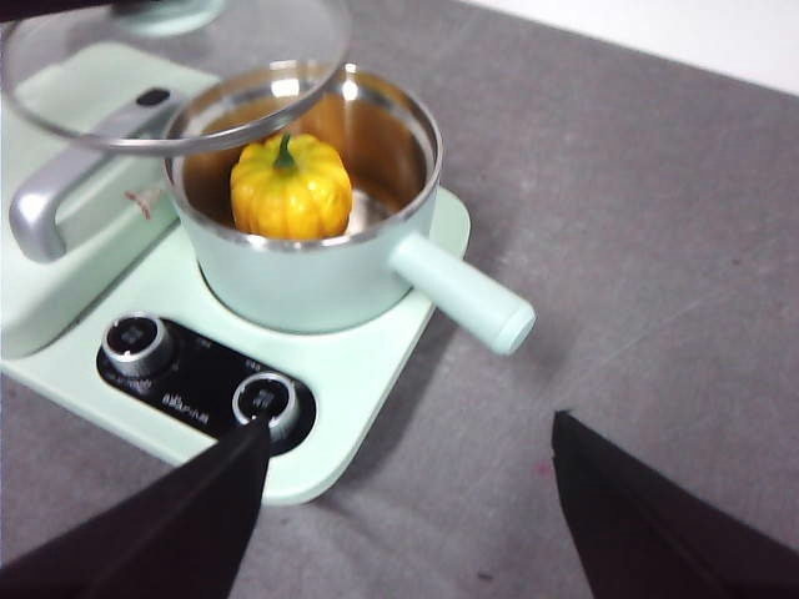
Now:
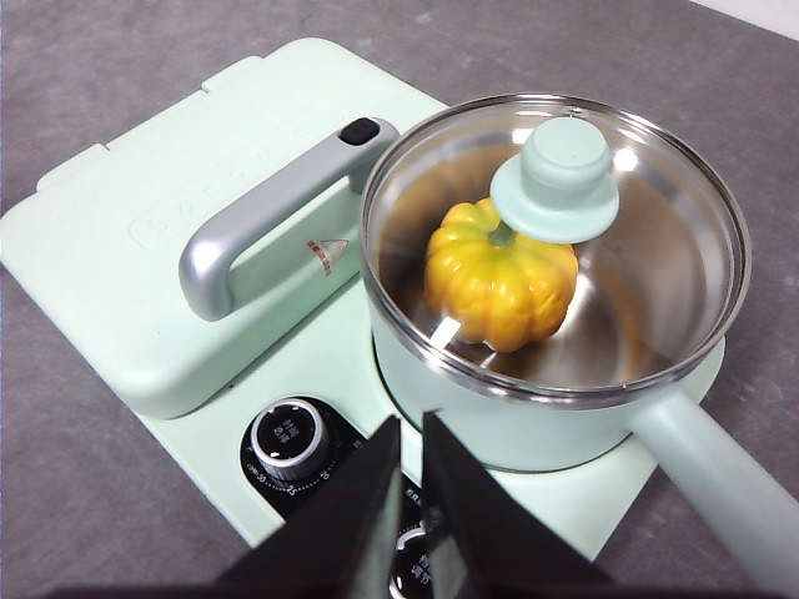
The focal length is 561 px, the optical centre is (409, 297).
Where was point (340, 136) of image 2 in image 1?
[137, 100]
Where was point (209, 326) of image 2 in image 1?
[47, 268]
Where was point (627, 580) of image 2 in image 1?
[435, 402]
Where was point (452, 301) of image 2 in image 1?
[256, 216]
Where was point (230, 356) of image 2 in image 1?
[72, 293]
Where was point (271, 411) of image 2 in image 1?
[116, 324]
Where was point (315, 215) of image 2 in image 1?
[127, 171]
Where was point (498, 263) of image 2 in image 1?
[285, 182]
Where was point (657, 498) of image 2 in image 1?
[448, 344]
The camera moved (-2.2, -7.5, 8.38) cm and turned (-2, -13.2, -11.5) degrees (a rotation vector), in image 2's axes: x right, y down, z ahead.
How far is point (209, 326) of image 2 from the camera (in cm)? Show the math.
Match in image 1: (47, 268)
Lens distortion: small
Corrected for the turn = (47, 268) rotated by (2, 13.2, 11.5) degrees = (220, 200)
Shift in y = 200 - 326 = -126 px
Pixels from centre = 200 - 297 = -97 px
Depth = (focal length * move down - pixels from centre * move ahead) / shift = (561 * (-7.5) - (-97) * 8.38) / (-126) = (-4207.5 - (-812.86)) / (-126) = -3394.64 / (-126) = 26.9 cm
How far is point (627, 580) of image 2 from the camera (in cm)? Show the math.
Match in image 1: (435, 402)
Lens distortion: small
Corrected for the turn = (435, 402) rotated by (2, 13.2, 11.5) degrees = (546, 401)
Shift in y = 401 - 580 = -179 px
Pixels from centre = 401 - 297 = 104 px
Depth = (focal length * move down - pixels from centre * move ahead) / shift = (561 * (-7.5) - 104 * 8.38) / (-179) = (-4207.5 - 871.52) / (-179) = -5079.02 / (-179) = 28.4 cm
